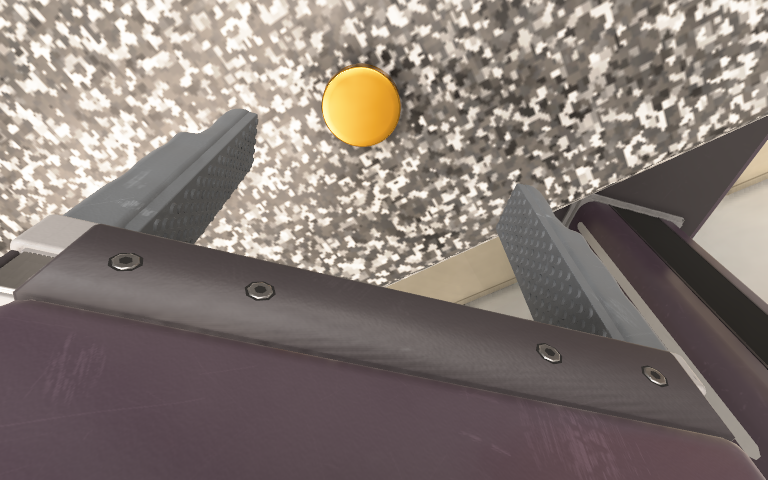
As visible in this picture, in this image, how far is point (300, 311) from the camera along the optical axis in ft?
0.220

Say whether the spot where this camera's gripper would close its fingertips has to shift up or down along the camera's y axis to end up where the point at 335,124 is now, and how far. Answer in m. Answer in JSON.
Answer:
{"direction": "up", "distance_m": 0.034}

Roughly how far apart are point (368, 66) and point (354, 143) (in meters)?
0.040

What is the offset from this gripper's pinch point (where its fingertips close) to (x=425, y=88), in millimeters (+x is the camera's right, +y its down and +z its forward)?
(22, -53, 45)

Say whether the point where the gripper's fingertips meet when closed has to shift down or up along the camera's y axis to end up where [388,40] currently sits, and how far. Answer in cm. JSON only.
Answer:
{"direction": "up", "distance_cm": 7.3}

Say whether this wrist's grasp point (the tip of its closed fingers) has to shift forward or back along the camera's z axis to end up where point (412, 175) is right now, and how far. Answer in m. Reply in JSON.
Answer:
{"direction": "forward", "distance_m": 0.072}

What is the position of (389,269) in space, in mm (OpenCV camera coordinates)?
(4, 20, 291)

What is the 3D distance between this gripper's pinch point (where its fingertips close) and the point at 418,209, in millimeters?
87

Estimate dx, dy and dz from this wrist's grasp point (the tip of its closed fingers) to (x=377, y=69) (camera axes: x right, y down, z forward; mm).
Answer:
(-4, -60, 37)

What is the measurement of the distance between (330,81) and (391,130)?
0.040 metres

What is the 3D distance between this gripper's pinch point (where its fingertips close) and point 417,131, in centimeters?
6.9

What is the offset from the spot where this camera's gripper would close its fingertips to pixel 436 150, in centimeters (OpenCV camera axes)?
(3.0, -2.4, 6.3)

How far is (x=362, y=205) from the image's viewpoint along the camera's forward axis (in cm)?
26.6

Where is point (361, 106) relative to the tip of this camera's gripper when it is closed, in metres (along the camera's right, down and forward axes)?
(-0.012, -0.042, 0.041)

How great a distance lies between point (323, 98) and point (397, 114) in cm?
4.0

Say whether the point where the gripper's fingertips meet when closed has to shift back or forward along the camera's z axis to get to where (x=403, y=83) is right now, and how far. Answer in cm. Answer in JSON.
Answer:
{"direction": "forward", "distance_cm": 4.4}

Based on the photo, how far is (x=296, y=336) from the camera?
0.062 m

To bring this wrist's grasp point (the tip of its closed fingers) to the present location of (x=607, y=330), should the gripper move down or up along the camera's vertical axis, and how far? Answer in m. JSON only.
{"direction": "down", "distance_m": 0.051}

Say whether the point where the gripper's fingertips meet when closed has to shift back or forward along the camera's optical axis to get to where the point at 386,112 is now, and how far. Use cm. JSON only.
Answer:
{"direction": "forward", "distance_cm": 4.2}

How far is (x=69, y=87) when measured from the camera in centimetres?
23.1
